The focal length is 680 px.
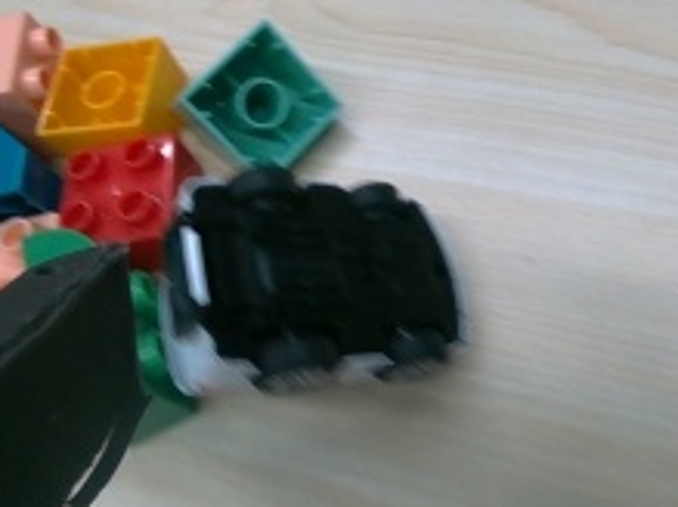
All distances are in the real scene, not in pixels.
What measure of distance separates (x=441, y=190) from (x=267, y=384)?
75 millimetres

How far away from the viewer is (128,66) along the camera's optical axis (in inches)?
7.97

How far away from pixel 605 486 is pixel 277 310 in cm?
7.8

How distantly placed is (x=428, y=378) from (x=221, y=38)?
0.13 meters

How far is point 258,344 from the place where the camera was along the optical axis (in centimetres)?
12.6

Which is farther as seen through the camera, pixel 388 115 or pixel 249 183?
pixel 388 115

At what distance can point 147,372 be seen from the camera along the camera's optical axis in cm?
15.4

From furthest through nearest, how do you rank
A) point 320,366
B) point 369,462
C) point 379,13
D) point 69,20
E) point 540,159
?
point 69,20
point 379,13
point 540,159
point 369,462
point 320,366

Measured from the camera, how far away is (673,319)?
0.486ft

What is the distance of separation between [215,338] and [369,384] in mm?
50

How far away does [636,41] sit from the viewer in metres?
0.18

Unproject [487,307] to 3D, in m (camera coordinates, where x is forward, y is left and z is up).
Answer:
(0.161, -0.036, -0.013)

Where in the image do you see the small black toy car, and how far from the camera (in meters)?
(314, 276), 0.131 meters

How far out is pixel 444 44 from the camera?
198 mm

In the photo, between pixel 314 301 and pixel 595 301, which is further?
pixel 595 301

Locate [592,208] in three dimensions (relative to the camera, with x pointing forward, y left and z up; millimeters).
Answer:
(164, -64, 11)

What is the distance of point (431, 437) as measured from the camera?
0.497 ft

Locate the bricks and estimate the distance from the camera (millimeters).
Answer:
(106, 91), 199 millimeters

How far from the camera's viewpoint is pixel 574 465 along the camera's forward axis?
141mm
